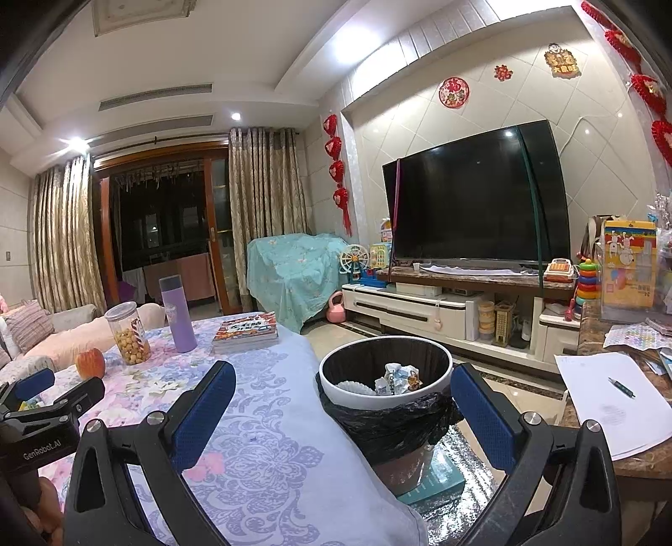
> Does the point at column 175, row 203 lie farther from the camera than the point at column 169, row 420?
yes
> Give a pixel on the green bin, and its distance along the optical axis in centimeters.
no green bin in this image
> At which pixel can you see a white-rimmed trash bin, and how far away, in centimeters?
column 336, row 389, 30.8 centimeters
